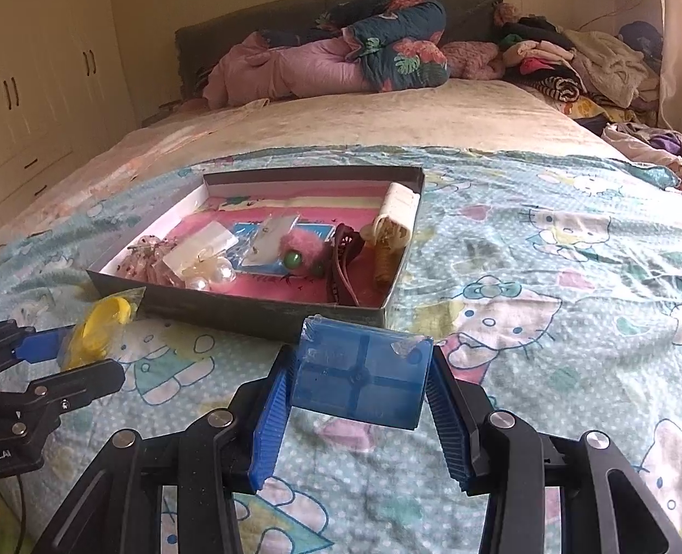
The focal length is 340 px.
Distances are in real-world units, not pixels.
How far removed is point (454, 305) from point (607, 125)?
153.8cm

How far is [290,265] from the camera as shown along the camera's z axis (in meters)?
0.255

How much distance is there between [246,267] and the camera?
0.295 meters

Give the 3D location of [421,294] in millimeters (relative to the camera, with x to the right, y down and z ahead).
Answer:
(59, 13, 243)

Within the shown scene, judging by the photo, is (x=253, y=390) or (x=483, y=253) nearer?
(x=253, y=390)

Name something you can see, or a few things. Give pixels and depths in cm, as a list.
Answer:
- bed (610, 263): 23.3 cm
- blue plastic case (361, 378): 9.6 cm

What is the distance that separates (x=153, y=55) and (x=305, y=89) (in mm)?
1936

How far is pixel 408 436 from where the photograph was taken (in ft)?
0.533

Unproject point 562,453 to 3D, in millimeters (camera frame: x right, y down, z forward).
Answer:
(53, 44, 61)

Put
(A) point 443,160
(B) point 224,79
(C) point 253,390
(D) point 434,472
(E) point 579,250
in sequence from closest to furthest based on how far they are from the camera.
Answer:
(C) point 253,390
(D) point 434,472
(E) point 579,250
(A) point 443,160
(B) point 224,79

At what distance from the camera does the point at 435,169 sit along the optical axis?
0.431m

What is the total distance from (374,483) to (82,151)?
2810 mm

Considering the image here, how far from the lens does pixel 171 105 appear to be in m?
2.207

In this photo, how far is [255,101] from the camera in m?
1.169

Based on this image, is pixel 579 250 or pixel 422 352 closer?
pixel 422 352

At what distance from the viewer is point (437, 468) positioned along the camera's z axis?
145mm

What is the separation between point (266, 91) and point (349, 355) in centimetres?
139.4

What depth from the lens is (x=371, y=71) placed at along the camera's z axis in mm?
1069
